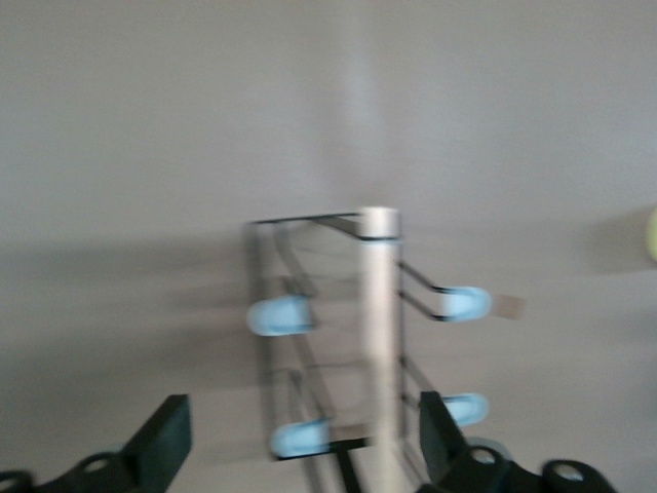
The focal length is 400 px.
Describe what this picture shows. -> A black wire rack with light blue tips and a white upright post stands on a pale surface, with two black gripper fingers at the bottom of the view.
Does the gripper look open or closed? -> The gripper is open, with a wide gap between its two fingers.
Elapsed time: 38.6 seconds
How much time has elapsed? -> 38.6 seconds
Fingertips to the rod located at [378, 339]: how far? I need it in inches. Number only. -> 2.9
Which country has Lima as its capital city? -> Peru
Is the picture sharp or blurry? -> It is blurry, especially around the rack in the middle.
